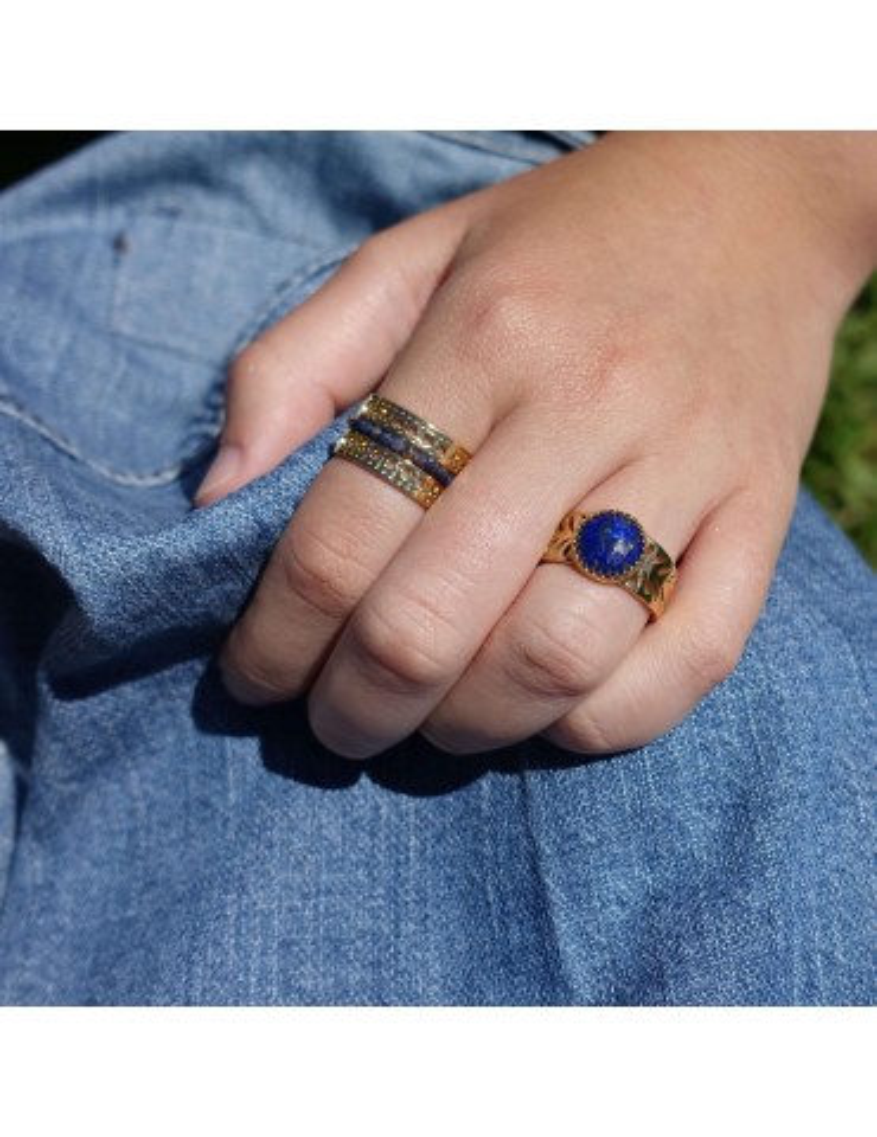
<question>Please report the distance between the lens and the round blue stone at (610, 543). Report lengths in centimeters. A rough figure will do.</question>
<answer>I'd say 27 cm.</answer>
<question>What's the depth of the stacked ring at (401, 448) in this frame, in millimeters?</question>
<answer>Depth: 272 mm.</answer>
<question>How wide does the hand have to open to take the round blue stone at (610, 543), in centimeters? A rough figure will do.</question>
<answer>Something like 1 cm.</answer>
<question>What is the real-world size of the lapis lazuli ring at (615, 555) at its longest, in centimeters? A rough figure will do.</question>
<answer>It measures roughly 2 cm.</answer>
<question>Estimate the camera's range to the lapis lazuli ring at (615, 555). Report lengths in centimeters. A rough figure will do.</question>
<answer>The depth is 26 cm.</answer>
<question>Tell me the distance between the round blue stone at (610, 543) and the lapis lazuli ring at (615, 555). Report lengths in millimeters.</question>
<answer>I get 2 mm.</answer>
